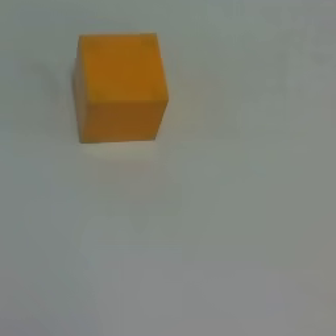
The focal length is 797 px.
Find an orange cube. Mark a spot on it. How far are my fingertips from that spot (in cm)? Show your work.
Where the fingertips would meet: at (126, 279), depth ≈ 12.4 cm
Orange cube: at (123, 89), depth ≈ 36.2 cm
Forward = object depth - fingertip depth = 36.2 - 12.4 = 23.8 cm
Right of the fingertips ≈ 0.5 cm
Down from the fingertips ≈ -2.8 cm
Straight-line distance = √(forward² + right² + down²) = √(23.8² + 0.5² + (-2.8)²) = 24.0 cm
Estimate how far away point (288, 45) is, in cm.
44.5
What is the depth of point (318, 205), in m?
0.381
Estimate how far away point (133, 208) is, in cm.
36.9
